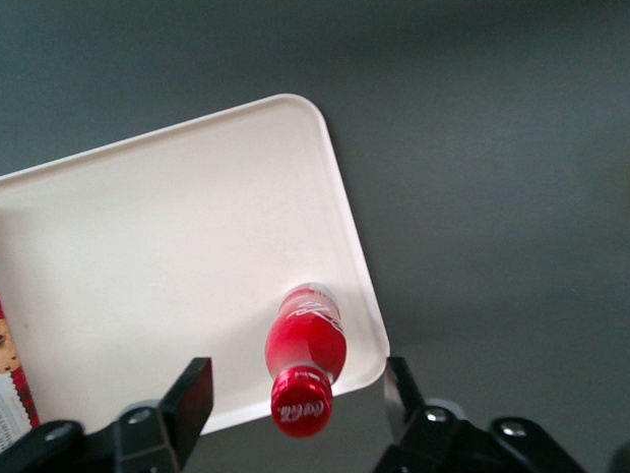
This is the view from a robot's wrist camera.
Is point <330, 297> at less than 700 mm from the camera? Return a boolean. True
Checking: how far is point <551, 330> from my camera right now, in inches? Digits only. 14.2
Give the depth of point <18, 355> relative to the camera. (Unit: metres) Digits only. 0.340
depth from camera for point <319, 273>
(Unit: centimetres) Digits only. 35.3
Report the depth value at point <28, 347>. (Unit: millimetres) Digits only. 347
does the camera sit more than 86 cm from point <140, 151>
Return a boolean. False
